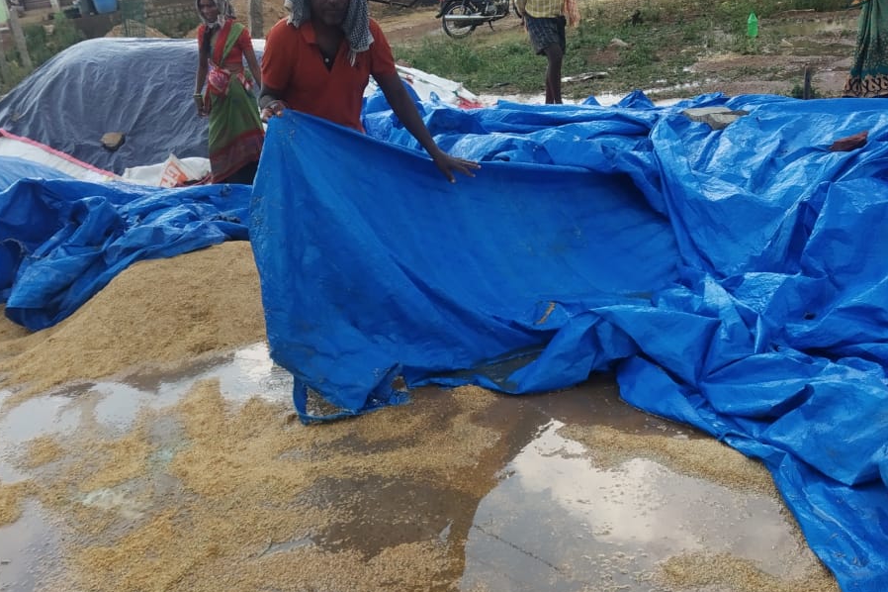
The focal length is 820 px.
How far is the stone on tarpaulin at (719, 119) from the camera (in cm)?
452.0
